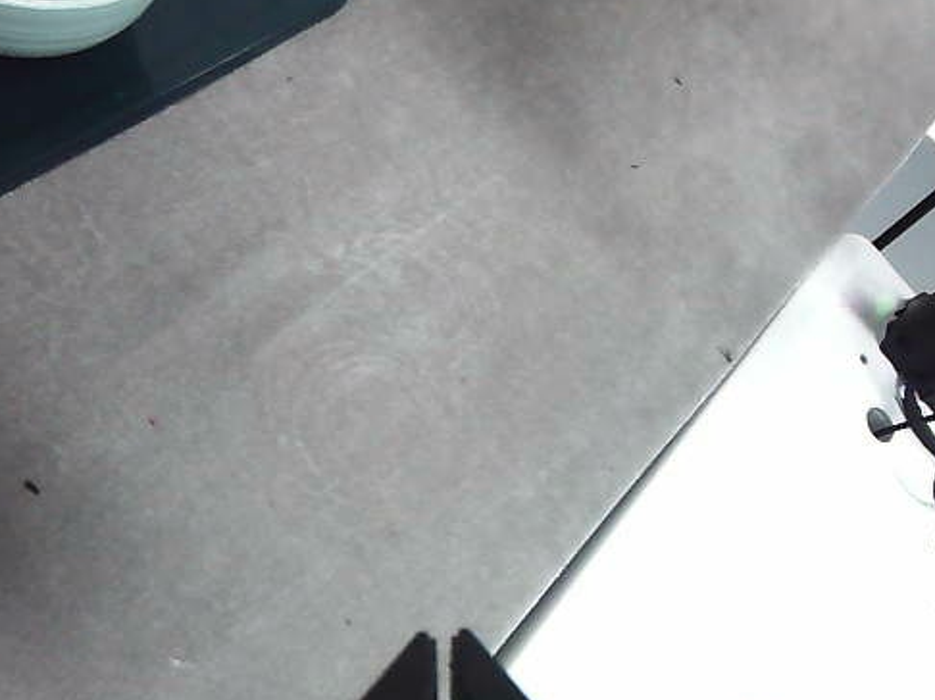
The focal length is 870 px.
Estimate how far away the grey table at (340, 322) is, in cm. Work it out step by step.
Real span ≈ 23.6 cm
Edges: (182, 103), (536, 594)
Apparent span = √((536 - 182)² + (594 - 103)²) = 605 px
Depth = focal length · real span / apparent span = 870 · 23.6 / 605 = 33.9 cm
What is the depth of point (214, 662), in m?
0.286
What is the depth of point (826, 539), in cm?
43.1
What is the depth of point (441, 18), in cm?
41.7
